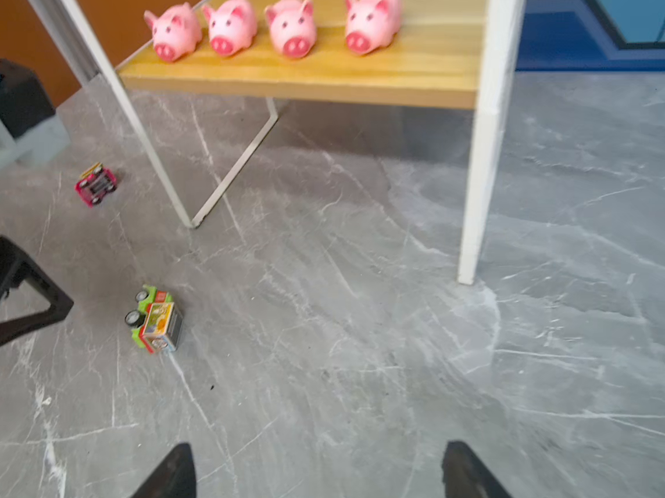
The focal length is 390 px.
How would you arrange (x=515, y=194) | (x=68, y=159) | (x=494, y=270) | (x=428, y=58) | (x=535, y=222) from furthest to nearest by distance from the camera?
1. (x=68, y=159)
2. (x=515, y=194)
3. (x=535, y=222)
4. (x=494, y=270)
5. (x=428, y=58)

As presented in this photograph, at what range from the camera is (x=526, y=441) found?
0.828 feet

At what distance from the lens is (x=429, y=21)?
26.8 centimetres

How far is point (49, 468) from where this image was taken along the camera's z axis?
0.284 m

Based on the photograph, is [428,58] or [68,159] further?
[68,159]

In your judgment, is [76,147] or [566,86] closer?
[566,86]

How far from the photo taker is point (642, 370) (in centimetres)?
26.9

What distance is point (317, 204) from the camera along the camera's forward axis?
0.415 metres

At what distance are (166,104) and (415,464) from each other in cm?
59.1

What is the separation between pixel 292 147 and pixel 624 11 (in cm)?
42.0

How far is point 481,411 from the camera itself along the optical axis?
26.7 cm

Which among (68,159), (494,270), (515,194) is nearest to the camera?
(494,270)

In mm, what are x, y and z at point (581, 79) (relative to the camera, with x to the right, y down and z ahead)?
(301, -194, 481)

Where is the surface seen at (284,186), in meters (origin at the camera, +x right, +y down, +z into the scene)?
(-0.056, -0.067, 0.440)

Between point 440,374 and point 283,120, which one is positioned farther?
point 283,120

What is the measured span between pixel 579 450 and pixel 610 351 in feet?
0.236

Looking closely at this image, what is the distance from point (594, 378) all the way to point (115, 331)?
381 millimetres

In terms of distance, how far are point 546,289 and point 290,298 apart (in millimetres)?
207

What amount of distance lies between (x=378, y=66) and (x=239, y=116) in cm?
36.1

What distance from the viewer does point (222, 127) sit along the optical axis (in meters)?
0.540

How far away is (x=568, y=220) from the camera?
0.352 meters

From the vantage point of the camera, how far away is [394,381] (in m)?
0.287

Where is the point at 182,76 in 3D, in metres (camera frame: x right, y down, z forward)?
(-0.110, -0.118, 0.278)
